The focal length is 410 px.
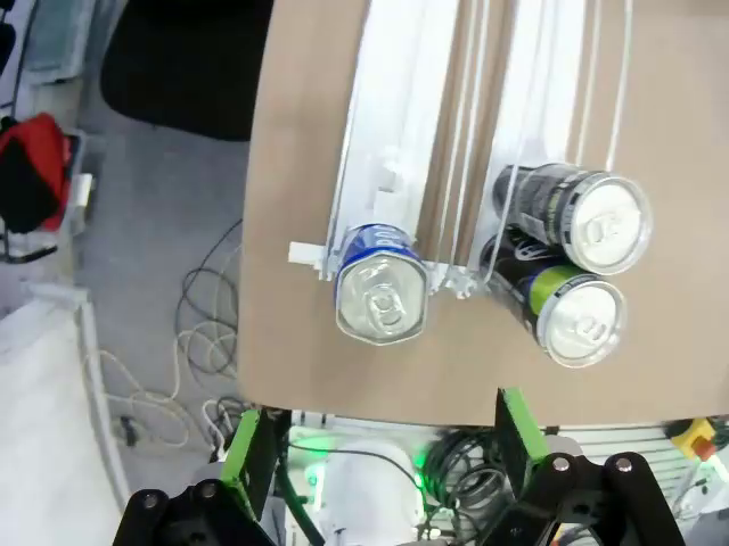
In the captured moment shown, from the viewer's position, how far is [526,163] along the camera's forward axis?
0.324 meters

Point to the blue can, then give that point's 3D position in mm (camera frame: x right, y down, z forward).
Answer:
(381, 294), at (8, 7, 209)

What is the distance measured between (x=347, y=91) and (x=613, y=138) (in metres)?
0.245

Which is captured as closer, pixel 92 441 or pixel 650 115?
pixel 650 115

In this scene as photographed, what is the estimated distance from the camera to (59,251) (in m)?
1.283

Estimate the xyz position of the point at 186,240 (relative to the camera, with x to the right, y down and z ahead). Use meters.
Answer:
(-0.593, -0.129, 1.284)

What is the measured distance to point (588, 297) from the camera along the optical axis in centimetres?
20.9

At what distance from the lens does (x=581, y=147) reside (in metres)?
0.324

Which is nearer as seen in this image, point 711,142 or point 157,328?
point 711,142

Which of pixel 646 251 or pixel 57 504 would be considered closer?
pixel 646 251

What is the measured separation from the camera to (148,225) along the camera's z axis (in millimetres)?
1269

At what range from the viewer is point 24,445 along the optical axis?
3.204ft

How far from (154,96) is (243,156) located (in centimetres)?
45.4

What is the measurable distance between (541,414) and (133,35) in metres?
1.041

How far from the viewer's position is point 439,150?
326 millimetres

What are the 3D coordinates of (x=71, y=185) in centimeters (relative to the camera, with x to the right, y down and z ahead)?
(-93.1, -29.6, 105.8)

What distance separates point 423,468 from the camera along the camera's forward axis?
0.597m

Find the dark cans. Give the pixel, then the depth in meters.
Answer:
(576, 317), 0.212 meters

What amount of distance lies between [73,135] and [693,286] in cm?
153.6
